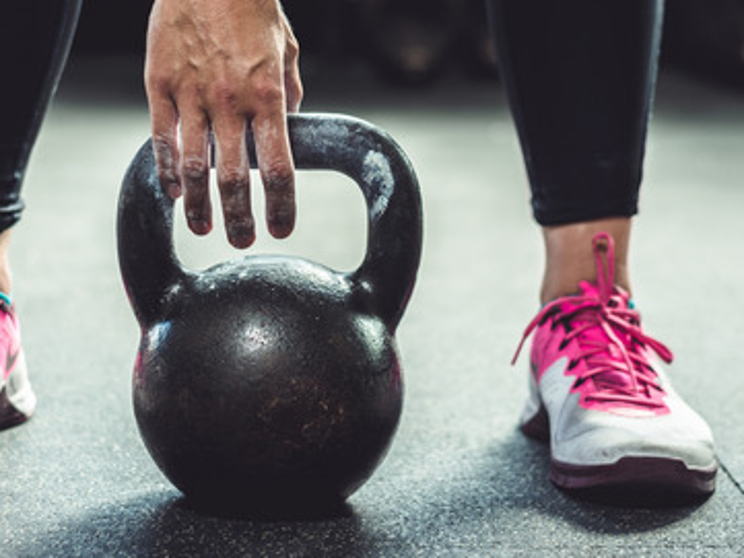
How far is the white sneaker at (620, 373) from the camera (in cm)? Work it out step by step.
Edges: (591, 240), (715, 484)
Real span parallel to the image plane ~ 21.3 cm
Span in pixels = sqrt((715 - 591)**2 + (484 - 240)**2) = 274 px
Focal length ~ 1220 px
Distance from the camera = focal length * real span / span in pixels = 1220 * 21.3 / 274 = 94.8 cm
